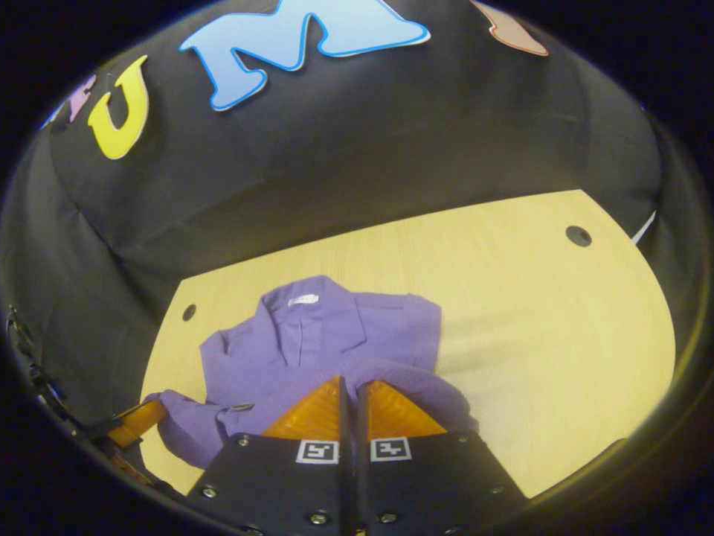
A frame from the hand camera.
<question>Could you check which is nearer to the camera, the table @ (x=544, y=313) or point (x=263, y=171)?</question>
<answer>the table @ (x=544, y=313)</answer>
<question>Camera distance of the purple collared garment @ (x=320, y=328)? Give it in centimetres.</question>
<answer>approx. 32.2 centimetres</answer>
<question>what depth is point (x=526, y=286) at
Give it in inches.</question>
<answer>approx. 10.8 inches</answer>
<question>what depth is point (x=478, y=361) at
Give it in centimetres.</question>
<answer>approx. 23.1 centimetres</answer>
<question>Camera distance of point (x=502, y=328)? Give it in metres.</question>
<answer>approx. 0.248 metres</answer>
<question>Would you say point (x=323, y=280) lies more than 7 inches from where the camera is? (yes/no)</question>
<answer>yes</answer>
